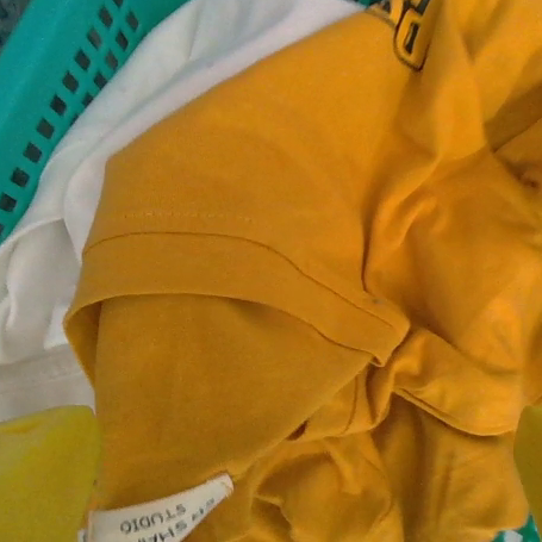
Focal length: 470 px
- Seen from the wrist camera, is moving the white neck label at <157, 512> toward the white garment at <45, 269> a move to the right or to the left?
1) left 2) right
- 1
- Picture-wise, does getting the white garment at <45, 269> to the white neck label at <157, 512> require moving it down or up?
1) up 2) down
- 2
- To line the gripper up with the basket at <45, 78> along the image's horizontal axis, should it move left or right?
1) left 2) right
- 1
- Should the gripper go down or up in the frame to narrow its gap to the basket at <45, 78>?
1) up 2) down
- 1
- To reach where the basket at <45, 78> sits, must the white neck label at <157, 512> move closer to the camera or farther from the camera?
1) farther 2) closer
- 1
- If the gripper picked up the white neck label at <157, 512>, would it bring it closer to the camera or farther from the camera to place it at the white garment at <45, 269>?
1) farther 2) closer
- 1
